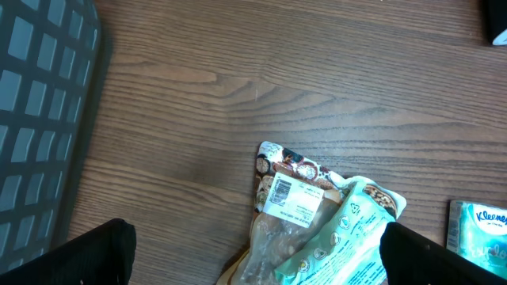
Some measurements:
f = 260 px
After spinning the image half a turn, is the teal box @ (478, 220) on the right-hand side?
A: yes B: no
B
Which side edge of the image, right or left, would the grey basket @ (50, 28) reach first if pushed sideways along the shortest route out?
A: right B: left
B
